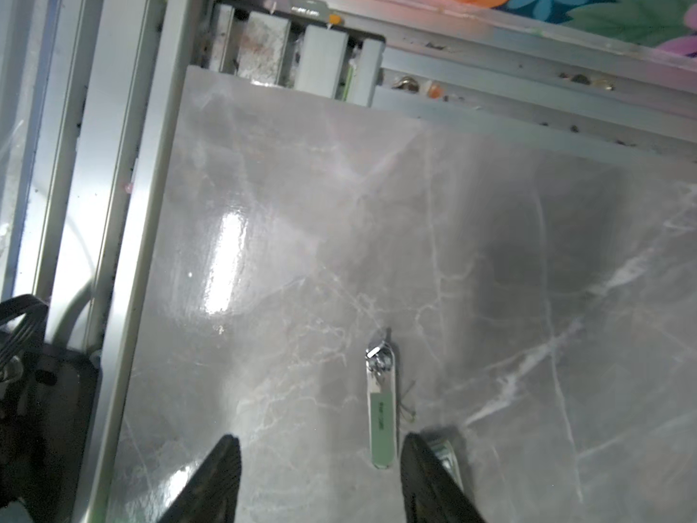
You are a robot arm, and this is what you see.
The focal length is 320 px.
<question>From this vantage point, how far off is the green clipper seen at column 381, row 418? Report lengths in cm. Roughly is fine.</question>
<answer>15cm</answer>
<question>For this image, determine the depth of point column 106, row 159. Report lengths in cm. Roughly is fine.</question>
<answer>14cm</answer>
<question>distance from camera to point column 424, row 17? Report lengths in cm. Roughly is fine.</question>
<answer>17cm</answer>
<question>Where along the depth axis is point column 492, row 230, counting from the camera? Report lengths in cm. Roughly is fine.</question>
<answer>15cm</answer>
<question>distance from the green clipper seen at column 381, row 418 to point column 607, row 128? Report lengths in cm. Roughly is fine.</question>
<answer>17cm</answer>
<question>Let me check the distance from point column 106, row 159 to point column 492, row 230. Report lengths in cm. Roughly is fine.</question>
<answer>18cm</answer>
